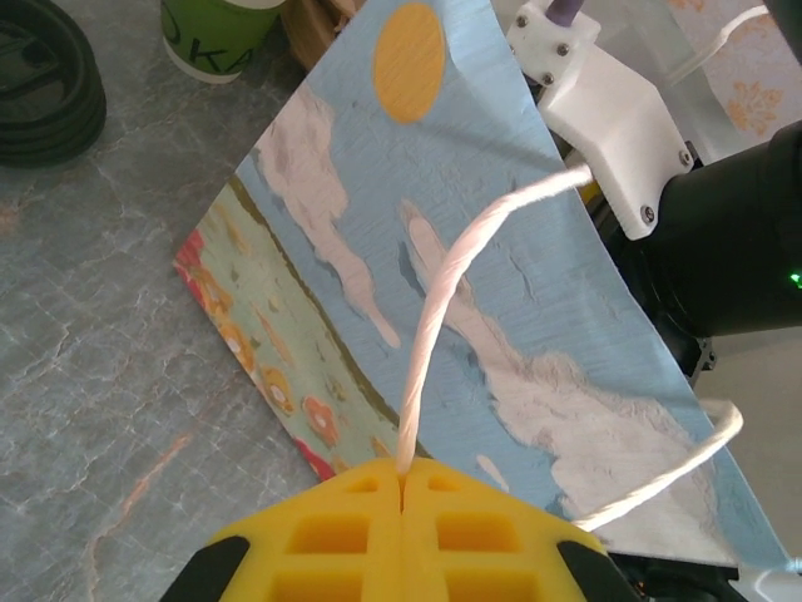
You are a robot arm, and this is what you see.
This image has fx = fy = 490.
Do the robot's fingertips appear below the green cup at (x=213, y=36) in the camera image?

Yes.

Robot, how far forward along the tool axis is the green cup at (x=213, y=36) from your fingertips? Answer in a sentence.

The axial distance from the jaws to the green cup at (x=213, y=36) is 29.6 cm.

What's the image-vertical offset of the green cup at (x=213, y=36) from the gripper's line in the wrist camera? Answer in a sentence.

Aligning the fingers with the green cup at (x=213, y=36), as seen in the wrist camera, takes a vertical move of 8.9 cm up.

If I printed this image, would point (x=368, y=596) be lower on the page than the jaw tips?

Yes.

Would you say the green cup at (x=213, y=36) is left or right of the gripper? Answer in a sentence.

For alignment with the green cup at (x=213, y=36), the direction of travel is left.

